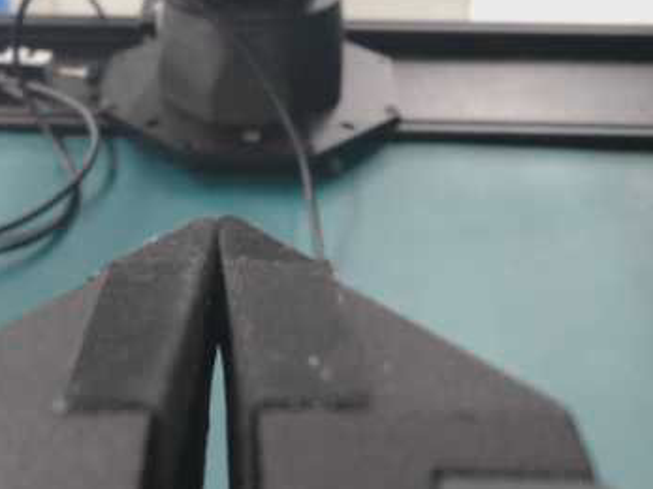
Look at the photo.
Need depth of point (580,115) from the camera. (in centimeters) 75.3
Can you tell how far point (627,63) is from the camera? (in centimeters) 82.6
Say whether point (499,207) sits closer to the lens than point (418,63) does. yes
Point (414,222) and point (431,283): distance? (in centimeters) 5.4
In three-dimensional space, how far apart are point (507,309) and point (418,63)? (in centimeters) 26.6
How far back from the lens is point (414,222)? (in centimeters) 64.1
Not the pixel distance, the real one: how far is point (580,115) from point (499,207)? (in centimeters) 12.4
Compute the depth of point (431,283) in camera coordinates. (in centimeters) 59.5
